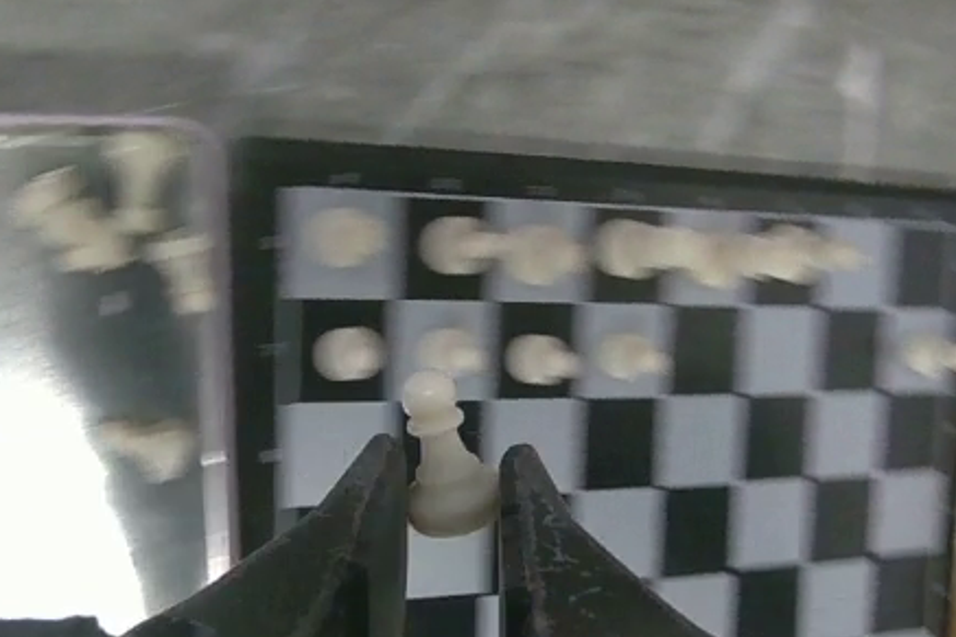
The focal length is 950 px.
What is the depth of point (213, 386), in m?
0.287
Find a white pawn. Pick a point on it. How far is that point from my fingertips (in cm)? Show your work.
Where the fingertips would meet: pixel (459, 454), depth ≈ 14.9 cm
White pawn: pixel (543, 364), depth ≈ 30.4 cm
Ahead = object depth - fingertip depth = 30.4 - 14.9 = 15.5 cm
Right of the fingertips ≈ 2.0 cm
Down from the fingertips ≈ -1.1 cm
Total distance = sqrt(ahead^2 + right^2 + down^2) = sqrt(15.5^2 + 2.0^2 + (-1.1)^2) = 15.7 cm
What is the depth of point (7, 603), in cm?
27.3
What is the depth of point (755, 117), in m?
0.348
